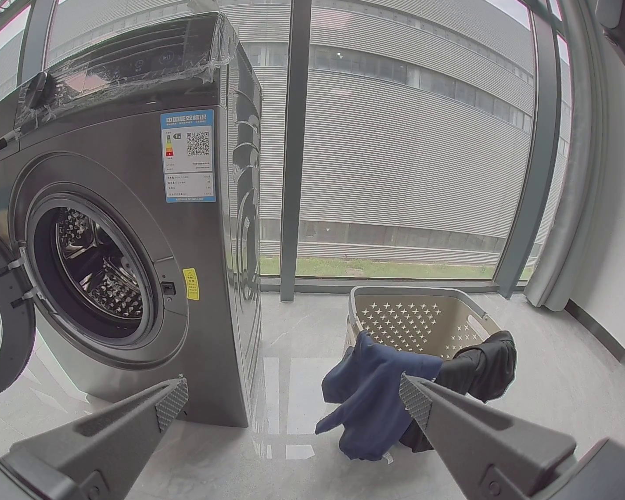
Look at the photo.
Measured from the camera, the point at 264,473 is 39 cm away.
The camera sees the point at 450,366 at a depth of 39 cm.
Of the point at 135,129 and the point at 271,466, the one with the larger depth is the point at 271,466.
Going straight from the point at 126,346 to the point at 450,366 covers 66 cm.
